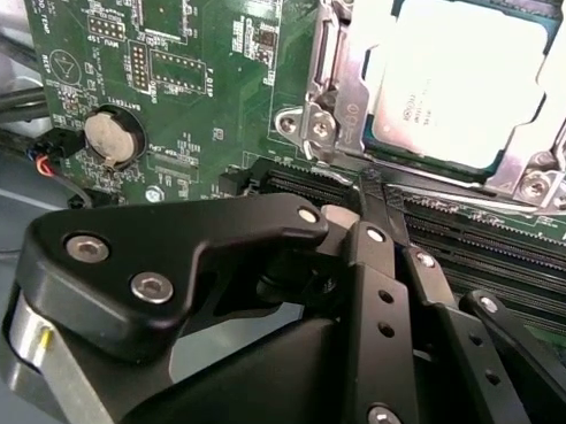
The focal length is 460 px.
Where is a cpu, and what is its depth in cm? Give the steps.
Location: (460, 76)
Edges: (440, 160), (485, 7)
Span in the image = sqrt((485 - 440)^2 + (160 - 7)^2) = 159 px
Actual span: about 4.3 cm
Depth = focal length * actual span / span in the image = 460 * 4.3 / 159 = 12.4 cm
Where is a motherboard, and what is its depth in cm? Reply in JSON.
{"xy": [191, 64], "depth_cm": 15.0}
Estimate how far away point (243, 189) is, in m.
0.157
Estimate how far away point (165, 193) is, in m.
0.186
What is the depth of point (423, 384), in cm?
8.6
